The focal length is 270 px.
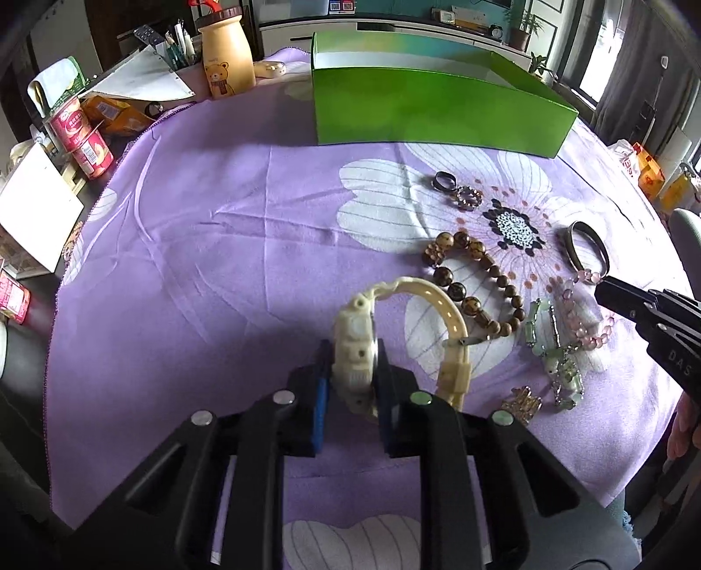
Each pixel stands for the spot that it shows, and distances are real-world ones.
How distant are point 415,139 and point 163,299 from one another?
9.44 inches

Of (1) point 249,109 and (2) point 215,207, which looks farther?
(1) point 249,109

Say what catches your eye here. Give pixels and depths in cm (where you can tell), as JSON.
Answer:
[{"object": "cream watch", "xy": [357, 346], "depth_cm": 9.6}, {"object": "pink bracelet", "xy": [582, 307]}, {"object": "bear jar", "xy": [226, 57]}]

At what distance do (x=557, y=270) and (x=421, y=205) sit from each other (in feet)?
0.383

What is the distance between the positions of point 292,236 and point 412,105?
146mm

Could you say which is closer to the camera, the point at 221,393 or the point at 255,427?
the point at 255,427

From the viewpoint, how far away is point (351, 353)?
9.5 centimetres

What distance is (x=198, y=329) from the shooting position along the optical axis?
135 mm

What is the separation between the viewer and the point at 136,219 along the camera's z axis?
176 millimetres

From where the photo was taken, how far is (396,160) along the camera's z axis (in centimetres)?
20.5

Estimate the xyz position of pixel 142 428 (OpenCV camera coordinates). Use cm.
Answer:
(-12.2, 8.8, 10.3)

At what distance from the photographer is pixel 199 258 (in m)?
0.157

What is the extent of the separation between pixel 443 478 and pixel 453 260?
135 millimetres

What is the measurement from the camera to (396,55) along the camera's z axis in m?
0.284

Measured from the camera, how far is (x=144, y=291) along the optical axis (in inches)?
5.69

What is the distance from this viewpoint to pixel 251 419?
66 millimetres

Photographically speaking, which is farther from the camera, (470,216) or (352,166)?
(352,166)

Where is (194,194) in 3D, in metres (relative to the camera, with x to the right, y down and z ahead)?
(-0.128, -0.069, 0.187)
